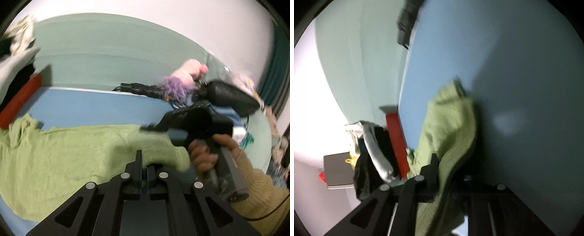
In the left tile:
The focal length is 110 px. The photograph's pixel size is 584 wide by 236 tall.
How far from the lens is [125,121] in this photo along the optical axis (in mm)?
343

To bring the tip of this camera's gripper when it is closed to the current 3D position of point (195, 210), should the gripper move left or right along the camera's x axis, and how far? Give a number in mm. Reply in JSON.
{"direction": "right", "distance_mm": 32}

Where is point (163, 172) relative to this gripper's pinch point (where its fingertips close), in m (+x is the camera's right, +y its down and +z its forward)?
(0.015, 0.006, -0.049)

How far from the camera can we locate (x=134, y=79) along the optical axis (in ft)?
1.513

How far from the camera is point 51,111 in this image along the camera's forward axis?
270 millimetres

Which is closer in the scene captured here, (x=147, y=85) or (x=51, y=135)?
(x=51, y=135)

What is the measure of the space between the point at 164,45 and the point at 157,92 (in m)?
0.224

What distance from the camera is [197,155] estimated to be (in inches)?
6.22

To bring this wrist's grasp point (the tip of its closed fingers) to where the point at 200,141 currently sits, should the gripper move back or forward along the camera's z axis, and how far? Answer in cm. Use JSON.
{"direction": "forward", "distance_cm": 3.1}

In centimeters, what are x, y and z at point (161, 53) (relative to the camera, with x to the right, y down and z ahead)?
(7.4, -30.0, 42.0)

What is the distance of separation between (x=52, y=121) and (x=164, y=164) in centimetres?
32.7

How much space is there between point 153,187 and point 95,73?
1.497ft

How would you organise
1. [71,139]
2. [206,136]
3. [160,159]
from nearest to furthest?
[160,159] → [206,136] → [71,139]

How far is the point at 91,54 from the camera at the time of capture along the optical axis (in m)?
0.345

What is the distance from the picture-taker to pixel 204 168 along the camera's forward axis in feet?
0.463

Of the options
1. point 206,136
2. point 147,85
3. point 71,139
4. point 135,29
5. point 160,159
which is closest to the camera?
point 160,159

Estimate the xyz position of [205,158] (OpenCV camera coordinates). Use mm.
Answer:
(92, 56, 145)

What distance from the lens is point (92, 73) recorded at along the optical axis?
39.2cm

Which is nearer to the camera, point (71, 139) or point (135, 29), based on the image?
point (71, 139)

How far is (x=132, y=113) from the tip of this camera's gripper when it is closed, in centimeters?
26.7

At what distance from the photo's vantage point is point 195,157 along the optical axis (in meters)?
0.160

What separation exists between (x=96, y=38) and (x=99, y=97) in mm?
247

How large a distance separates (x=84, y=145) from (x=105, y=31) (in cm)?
41.4

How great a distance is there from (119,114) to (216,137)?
295 millimetres

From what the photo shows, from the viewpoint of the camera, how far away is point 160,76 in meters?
0.484

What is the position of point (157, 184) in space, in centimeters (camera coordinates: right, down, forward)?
(0.9, 4.7, 7.5)

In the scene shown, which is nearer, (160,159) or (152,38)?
(160,159)
